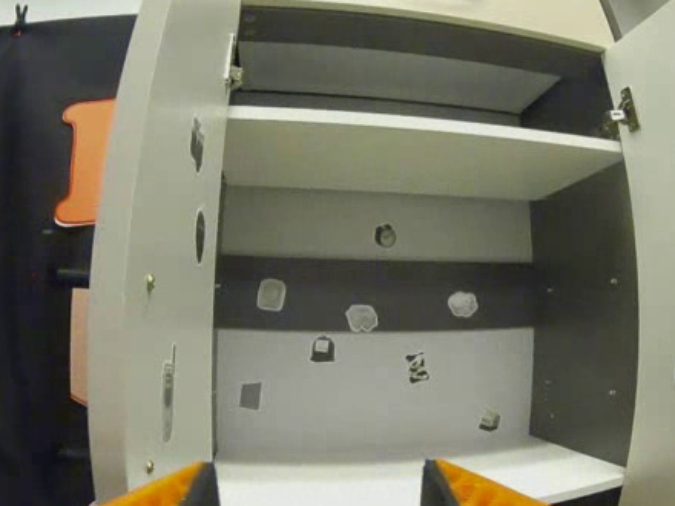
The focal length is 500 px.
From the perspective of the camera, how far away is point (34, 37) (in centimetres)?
57.4

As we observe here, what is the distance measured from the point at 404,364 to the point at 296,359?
0.085 m

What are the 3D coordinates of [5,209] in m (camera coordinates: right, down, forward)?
(-0.458, -0.062, 0.565)

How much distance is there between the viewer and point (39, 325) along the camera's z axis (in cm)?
58.2

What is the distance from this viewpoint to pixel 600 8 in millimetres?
290

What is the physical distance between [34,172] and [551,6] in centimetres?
64.6

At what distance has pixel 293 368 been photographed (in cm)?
36.9

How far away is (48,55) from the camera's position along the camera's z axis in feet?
1.888

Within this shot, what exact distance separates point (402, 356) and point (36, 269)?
0.505 m

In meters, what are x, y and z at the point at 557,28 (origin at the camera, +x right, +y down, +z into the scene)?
(0.154, -0.174, 0.282)

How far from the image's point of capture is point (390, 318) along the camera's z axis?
0.379 metres

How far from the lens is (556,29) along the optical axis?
0.282m

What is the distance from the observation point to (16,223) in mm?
569

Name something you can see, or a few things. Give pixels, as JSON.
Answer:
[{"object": "white shoe cabinet", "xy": [404, 151]}]
